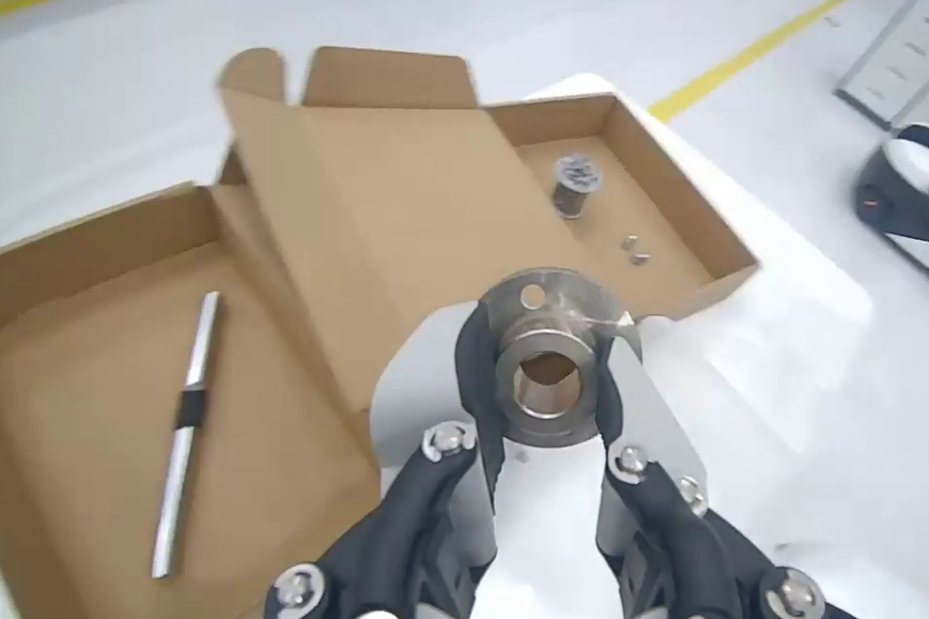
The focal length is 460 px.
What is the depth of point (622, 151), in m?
0.632
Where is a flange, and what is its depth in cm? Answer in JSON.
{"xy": [553, 300], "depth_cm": 13.3}
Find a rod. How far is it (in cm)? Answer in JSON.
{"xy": [187, 434], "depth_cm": 35.1}
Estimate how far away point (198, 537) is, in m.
0.334
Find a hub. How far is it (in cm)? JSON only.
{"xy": [573, 182], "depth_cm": 53.4}
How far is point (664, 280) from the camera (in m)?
0.570
